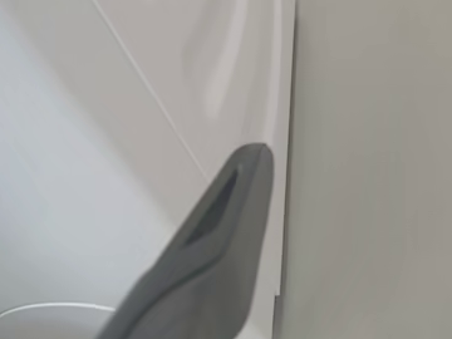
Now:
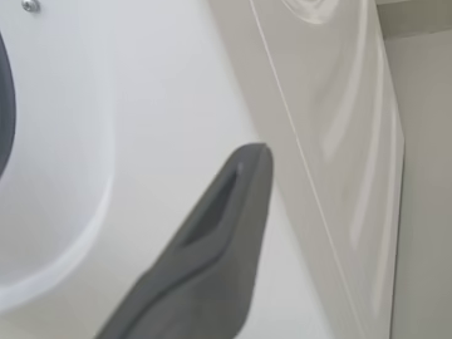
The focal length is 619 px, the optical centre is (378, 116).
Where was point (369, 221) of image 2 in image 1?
[241, 86]
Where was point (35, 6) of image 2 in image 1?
out of view
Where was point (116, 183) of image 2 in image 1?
out of view
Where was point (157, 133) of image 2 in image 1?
out of view
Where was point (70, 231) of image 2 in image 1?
out of view
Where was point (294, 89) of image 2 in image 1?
out of view
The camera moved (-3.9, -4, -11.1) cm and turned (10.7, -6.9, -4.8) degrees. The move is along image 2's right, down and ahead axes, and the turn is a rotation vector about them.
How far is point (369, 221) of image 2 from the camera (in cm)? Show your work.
Same point in image 1: (241, 86)
Lens distortion: small
Without the rotation = (241, 86) rotated by (-10.7, 6.9, 4.8) degrees = (315, 193)
Shift in x = 315 − 369 = -54 px
Pixels from centre = 315 − 378 = -63 px
Depth = (focal length × move right − pixels from centre × move ahead) ÷ shift = (619 × (-3.9) − (-63) × (-11.1)) ÷ (-54) = (-2414.1 − 699.3) ÷ (-54) = -3113.4 ÷ (-54) = 57.7 cm
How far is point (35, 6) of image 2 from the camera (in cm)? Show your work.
Same point in image 1: out of view, so can't triangulate
Estimated depth ≈ 31.2 cm
